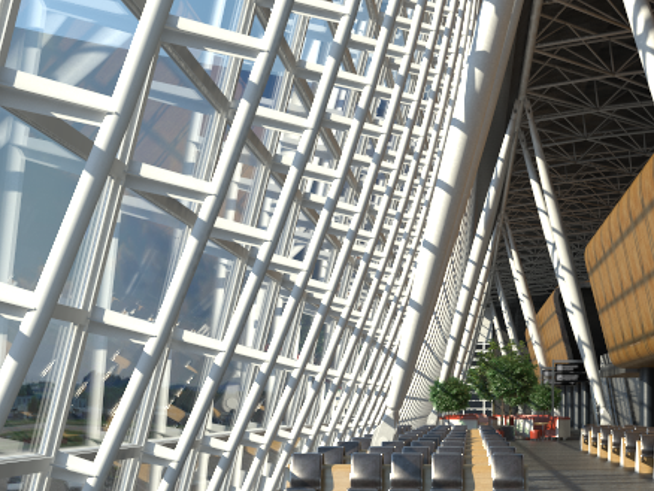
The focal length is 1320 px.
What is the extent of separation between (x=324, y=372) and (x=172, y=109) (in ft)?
32.4

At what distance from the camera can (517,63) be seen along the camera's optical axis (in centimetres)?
5032

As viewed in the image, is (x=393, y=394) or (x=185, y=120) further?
(x=393, y=394)

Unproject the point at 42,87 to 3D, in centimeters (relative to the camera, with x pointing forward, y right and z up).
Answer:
(733, -152, 83)

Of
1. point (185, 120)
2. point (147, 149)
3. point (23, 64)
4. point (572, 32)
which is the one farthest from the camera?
point (572, 32)

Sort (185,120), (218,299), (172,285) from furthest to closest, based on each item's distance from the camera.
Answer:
(218,299), (185,120), (172,285)

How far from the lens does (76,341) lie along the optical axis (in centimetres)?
990

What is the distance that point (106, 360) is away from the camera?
35.7ft

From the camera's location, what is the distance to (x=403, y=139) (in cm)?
2075

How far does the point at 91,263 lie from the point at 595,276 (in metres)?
43.4

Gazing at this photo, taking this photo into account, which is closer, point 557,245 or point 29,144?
point 29,144

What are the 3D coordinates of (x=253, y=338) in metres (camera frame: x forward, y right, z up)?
(17.34, -0.97, -1.22)

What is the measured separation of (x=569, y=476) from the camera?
1077 inches

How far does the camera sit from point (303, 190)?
1808 cm

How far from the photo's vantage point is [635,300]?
42148mm

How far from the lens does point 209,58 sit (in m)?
12.0

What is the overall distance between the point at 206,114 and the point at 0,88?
5002 mm

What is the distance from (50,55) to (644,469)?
2313 cm

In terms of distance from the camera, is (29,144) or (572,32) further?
(572,32)

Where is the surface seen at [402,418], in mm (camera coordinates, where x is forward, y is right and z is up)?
(52332, 3017, -6931)

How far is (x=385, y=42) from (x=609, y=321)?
36538 millimetres

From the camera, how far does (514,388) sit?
56521mm

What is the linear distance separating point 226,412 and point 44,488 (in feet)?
23.0
